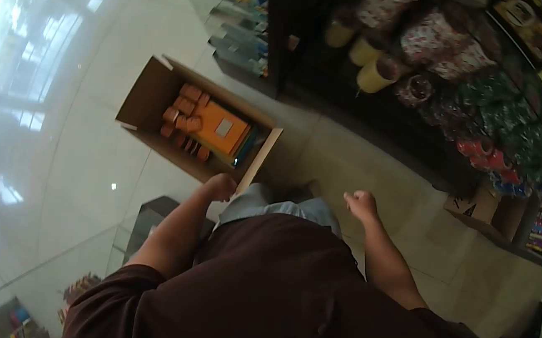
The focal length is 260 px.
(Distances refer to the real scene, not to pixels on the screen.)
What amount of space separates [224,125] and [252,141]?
19.3cm

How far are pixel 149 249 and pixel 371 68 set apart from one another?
28.93 inches

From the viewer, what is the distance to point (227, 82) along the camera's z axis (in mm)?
1310

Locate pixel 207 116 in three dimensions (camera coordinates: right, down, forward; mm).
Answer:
(-325, -270, 1257)

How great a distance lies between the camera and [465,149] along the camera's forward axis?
2.583ft

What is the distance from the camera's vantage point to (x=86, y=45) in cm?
159.8

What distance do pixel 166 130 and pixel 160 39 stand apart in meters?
0.59

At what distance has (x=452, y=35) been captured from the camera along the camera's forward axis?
14.52 inches

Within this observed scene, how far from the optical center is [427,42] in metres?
0.45

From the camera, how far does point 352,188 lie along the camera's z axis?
1.42 metres

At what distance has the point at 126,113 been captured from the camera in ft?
3.16

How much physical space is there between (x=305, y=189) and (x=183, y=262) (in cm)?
102.3

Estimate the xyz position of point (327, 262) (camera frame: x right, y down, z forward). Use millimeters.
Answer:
(73, 121, 309)

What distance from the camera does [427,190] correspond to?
1381mm

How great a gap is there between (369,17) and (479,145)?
61.2 cm

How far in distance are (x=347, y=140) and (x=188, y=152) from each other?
0.91 meters

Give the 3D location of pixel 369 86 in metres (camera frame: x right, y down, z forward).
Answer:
(0.328, -0.276, 0.777)

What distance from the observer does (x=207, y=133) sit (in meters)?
1.27
